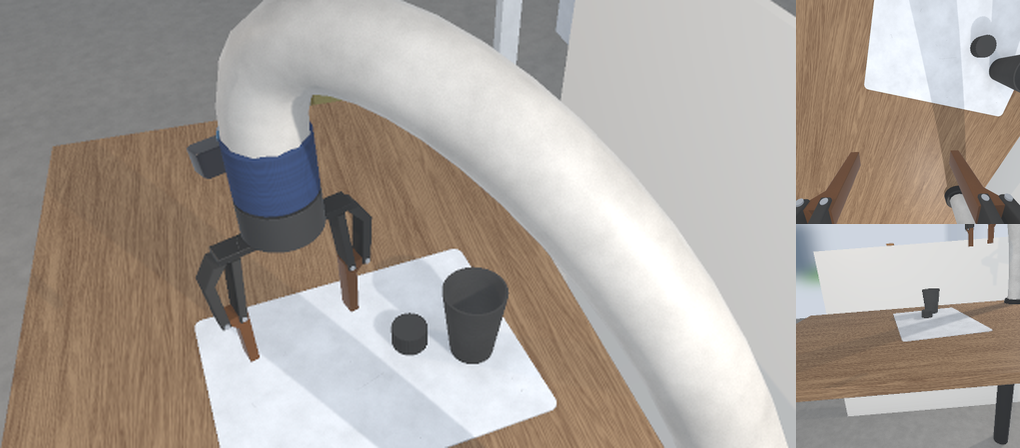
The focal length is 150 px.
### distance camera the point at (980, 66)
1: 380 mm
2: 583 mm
1

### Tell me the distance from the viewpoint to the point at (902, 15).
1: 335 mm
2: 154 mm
1

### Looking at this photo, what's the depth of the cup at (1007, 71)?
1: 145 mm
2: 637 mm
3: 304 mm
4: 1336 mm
3

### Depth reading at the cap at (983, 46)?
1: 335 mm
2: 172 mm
1

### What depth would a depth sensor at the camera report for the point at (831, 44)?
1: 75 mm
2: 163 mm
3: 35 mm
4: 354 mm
4

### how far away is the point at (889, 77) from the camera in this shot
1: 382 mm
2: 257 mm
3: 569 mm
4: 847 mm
1

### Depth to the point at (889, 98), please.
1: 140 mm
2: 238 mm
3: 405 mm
3

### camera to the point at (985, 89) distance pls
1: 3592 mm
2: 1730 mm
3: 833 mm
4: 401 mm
4

